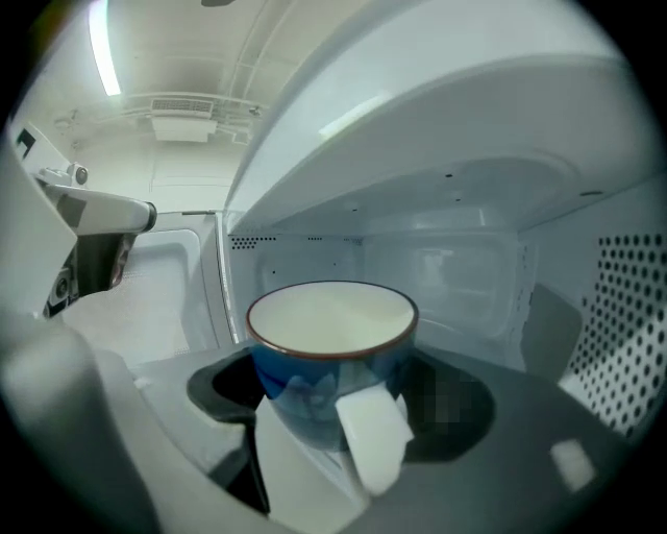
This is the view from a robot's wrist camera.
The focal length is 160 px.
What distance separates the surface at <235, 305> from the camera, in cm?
Around 18.7 cm.

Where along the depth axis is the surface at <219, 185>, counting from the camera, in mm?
It's 2245 mm away.

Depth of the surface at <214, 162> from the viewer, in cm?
Roughly 210.3 cm from the viewpoint.

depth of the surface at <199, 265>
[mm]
Somewhere near 158 mm.

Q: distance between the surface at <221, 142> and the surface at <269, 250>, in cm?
It's about 358.5 cm.

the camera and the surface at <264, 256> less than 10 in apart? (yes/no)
Yes.

